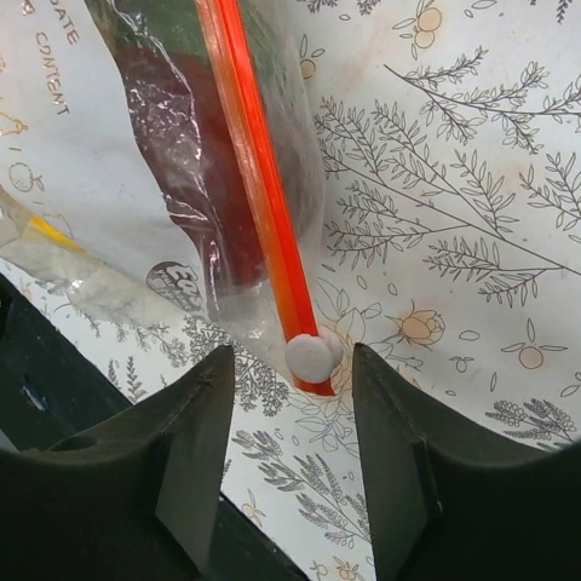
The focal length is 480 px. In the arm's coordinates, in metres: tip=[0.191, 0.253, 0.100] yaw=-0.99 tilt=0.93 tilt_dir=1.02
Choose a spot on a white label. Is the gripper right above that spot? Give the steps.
White label: pixel (36, 61)
Spot straight below the gripper: (292, 356)
Gap right in the image ≈ -0.072 m
Gap up in the image ≈ 0.092 m
Image right, in the arm's axes = (cos(yaw), sin(yaw)) = (cos(-0.99), sin(-0.99)) = (0.549, -0.836)
Image up, in the arm's axes = (-sin(yaw), cos(yaw)) = (0.836, 0.549)
Move = gap right · image right + gap up · image up = -0.072 · (0.549, -0.836) + 0.092 · (0.836, 0.549) = (0.037, 0.111) m
Target = tip + move = (0.191, 0.253) + (0.037, 0.111) = (0.228, 0.364) m
Distance to move = √(0.037² + 0.111²) = 0.117 m
Lined up (within 0.02 m)? 0.117 ≥ 0.02, so no
